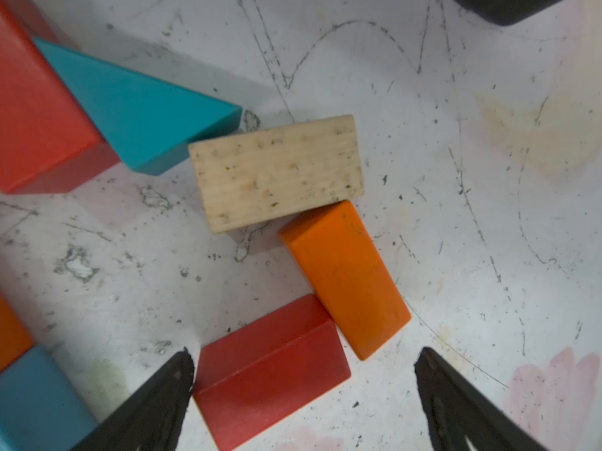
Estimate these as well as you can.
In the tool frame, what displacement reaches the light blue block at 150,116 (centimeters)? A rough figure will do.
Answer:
left 5, then up 8, then forward 2
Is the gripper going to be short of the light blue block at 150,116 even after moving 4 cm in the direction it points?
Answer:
no
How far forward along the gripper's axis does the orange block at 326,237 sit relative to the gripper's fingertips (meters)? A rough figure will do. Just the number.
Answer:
0.02
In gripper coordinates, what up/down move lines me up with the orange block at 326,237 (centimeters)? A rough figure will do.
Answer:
up 4
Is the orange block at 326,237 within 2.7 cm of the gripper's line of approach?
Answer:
no
